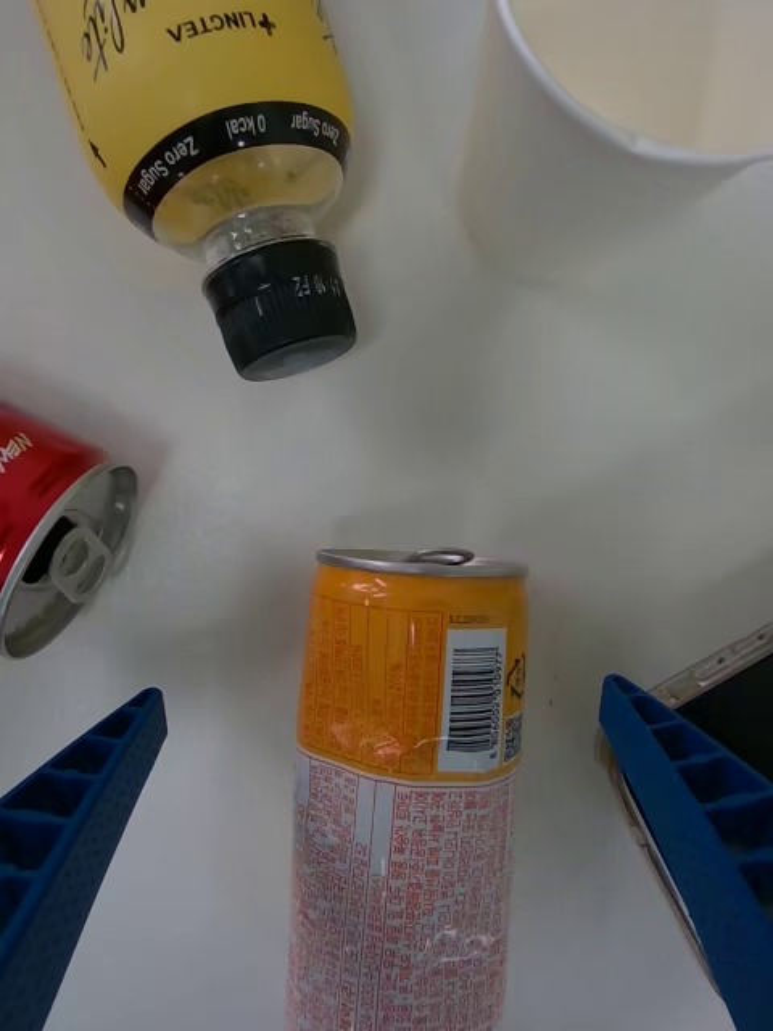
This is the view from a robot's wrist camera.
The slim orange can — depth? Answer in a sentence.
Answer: The image puts the slim orange can at a depth of 131 mm.
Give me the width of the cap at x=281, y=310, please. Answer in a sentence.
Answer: The breadth of the cap at x=281, y=310 is about 30 mm.
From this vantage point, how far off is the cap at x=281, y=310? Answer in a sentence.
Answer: Measured from the camera, the cap at x=281, y=310 is 136 mm away.
